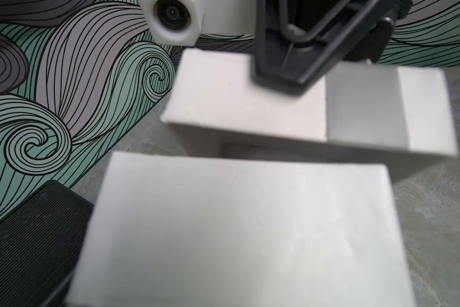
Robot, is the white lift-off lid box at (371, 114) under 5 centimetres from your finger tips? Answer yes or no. no
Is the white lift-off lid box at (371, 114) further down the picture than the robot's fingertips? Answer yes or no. no
